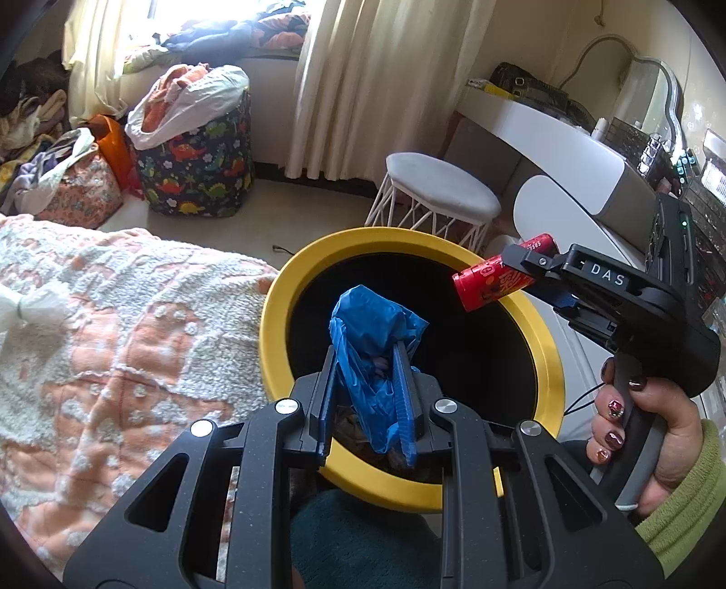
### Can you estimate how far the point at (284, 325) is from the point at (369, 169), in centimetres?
Roughly 120.2 centimetres.

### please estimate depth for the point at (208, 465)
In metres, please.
Depth: 0.053 metres.

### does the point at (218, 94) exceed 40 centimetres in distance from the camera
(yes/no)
yes

